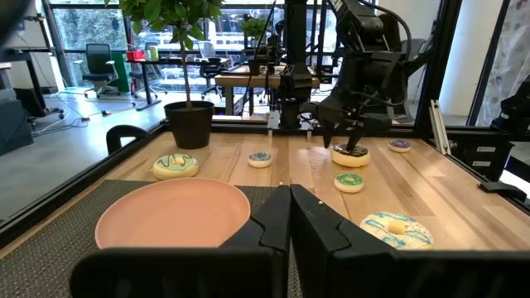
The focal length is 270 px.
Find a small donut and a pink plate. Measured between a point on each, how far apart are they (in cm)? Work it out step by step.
Small donut: pixel (354, 158), depth ~ 54.4 cm
Pink plate: pixel (185, 212), depth ~ 39.2 cm
Offset in the image plane ~ 30.5 cm
Depth offset = 54.4 - 39.2 = 15.2 cm
Total distance = sqrt(offset in the image plane**2 + depth offset**2) = sqrt(30.5**2 + 15.2**2) = 34.1 cm
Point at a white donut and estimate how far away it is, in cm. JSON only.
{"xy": [396, 228], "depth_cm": 33.1}
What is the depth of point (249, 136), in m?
0.735
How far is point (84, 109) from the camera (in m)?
4.213
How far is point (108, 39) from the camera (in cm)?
421.1
